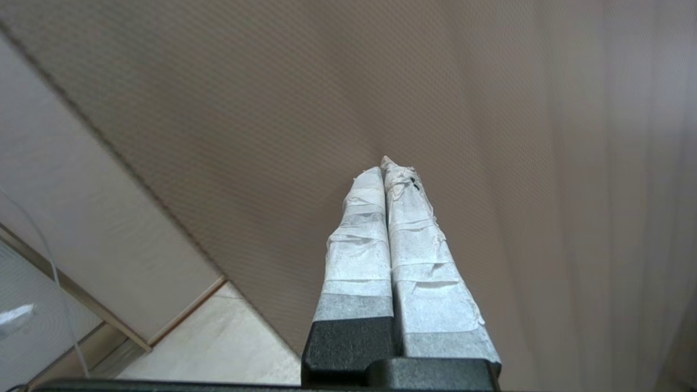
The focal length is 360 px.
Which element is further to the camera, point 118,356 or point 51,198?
point 118,356

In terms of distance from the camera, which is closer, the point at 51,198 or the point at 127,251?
the point at 51,198

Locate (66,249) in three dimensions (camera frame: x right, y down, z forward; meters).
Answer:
(-0.821, 0.156, 1.052)

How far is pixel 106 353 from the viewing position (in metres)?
1.282

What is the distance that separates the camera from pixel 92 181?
3.489 feet

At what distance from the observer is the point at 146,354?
1.296 meters

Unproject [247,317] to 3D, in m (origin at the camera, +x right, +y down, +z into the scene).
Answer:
(-0.350, 0.419, 1.251)

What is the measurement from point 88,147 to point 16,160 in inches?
6.25

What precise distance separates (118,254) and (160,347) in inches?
15.42

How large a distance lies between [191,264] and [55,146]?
57.4 cm

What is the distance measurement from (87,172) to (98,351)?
660 millimetres

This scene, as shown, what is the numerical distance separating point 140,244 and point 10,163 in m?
0.402

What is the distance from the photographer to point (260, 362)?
3.522 feet

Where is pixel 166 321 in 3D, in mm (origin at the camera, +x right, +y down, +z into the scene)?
(-662, 457, 1314)

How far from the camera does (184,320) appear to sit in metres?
1.367

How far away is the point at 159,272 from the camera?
125.9 cm

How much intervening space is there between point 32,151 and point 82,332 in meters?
0.641

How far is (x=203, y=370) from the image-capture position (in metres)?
1.137

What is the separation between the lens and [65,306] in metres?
1.093

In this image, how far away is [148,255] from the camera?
4.003 feet
